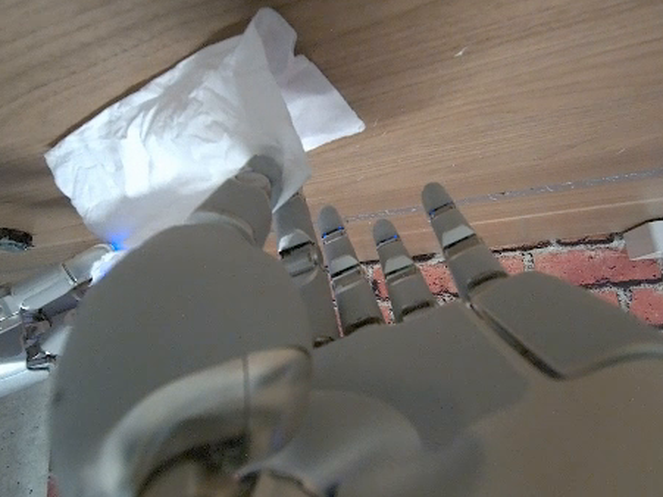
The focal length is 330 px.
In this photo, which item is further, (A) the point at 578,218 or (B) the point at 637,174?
(A) the point at 578,218

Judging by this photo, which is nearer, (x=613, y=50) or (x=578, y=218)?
(x=613, y=50)

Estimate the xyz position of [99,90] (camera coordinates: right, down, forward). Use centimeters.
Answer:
(-12.6, -7.9, 17.7)

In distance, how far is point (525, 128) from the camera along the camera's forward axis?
238 millimetres

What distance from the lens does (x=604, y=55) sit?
17.5 cm

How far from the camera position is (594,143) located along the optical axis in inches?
10.35

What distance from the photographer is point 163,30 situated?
14.5cm

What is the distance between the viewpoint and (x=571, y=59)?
17.7 centimetres

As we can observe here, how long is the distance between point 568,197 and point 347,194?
256 mm

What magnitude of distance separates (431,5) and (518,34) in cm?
5.0

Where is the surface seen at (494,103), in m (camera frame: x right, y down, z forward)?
(0.103, -0.084, 0.208)

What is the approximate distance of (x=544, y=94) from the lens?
0.666 feet

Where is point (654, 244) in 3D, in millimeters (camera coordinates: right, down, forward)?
(465, -5, 477)

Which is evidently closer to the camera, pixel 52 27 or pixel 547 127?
pixel 52 27

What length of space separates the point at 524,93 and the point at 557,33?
0.136 ft

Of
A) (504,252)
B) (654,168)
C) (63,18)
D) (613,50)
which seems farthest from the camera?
(504,252)

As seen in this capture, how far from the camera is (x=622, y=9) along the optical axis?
5.92 inches

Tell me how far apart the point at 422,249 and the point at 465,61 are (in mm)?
424

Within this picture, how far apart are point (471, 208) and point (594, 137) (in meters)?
0.144

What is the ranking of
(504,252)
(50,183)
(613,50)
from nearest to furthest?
(613,50)
(50,183)
(504,252)

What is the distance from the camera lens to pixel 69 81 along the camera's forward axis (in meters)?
0.171

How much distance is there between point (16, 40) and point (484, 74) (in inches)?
9.02

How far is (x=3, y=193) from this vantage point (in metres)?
0.284
